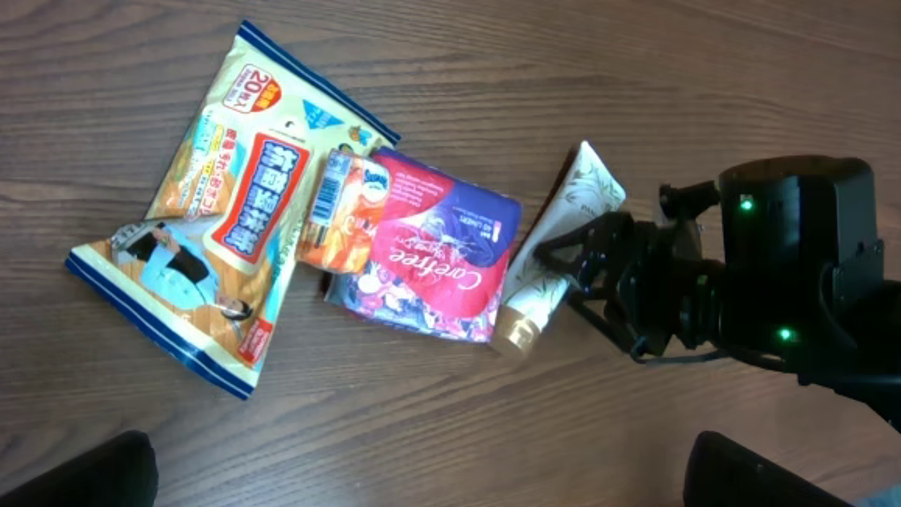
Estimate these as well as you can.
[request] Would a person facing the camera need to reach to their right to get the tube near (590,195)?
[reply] no
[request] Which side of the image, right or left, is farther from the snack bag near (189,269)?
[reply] right
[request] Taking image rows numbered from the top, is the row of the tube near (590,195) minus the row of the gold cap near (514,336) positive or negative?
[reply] negative
